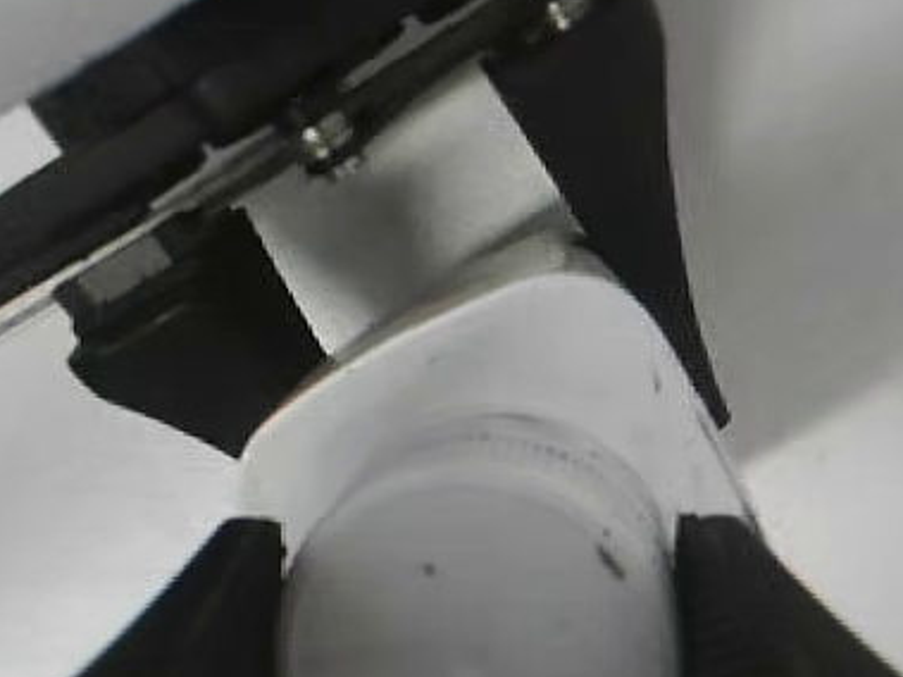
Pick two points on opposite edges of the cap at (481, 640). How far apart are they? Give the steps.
Physical span ~ 3.6 cm
Opposite edges: (282, 640), (675, 640)
Apparent span = 675 - 282 = 393 px
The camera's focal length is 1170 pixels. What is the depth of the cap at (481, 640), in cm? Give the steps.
Distance = focal length * physical span / apparent span = 1170 * 3.6 / 393 = 10.7 cm
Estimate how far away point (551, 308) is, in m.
0.131
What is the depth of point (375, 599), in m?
0.105
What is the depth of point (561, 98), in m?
0.152
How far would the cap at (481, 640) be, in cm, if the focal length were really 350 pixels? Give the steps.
Distance = focal length * physical span / apparent span = 350 * 3.6 / 393 = 3.2 cm
